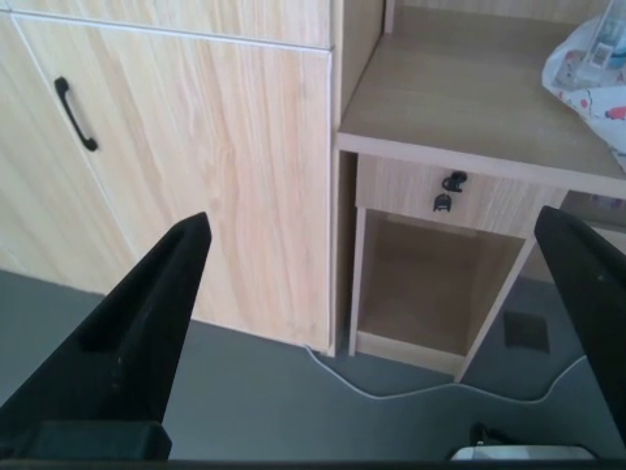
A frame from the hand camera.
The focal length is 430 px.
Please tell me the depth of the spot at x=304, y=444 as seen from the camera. Roughly 88.3 centimeters.
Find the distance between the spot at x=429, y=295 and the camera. Roughly 97.5 centimeters.
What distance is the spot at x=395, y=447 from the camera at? Roughly 88.0 centimeters.
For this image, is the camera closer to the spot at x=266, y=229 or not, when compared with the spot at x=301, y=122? No.
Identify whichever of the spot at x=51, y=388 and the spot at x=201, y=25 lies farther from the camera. The spot at x=201, y=25.
